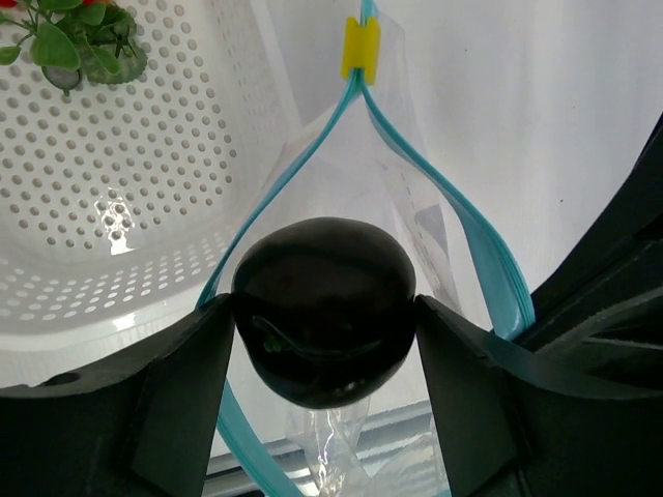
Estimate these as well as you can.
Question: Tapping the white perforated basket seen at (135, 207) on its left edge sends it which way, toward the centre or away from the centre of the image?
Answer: toward the centre

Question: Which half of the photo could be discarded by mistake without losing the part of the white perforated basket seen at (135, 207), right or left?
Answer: right

